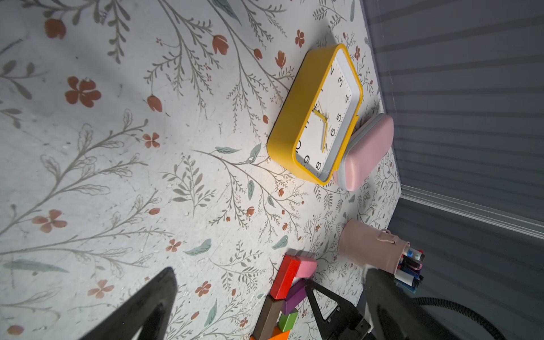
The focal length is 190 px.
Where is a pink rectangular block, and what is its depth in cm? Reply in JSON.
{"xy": [308, 263], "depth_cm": 32.5}
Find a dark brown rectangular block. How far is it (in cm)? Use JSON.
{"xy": [271, 309], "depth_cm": 28.2}
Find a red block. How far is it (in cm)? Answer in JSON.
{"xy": [289, 266], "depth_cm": 29.1}
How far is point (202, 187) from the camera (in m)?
0.185
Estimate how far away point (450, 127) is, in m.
0.438
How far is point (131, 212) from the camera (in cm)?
14.9
